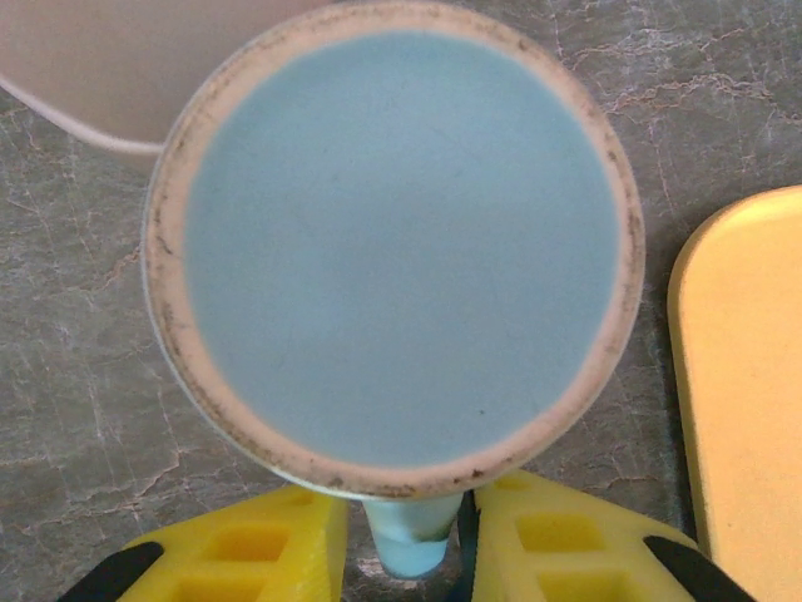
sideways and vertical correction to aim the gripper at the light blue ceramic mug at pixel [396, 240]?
left: 0.1 cm, up: 5.4 cm
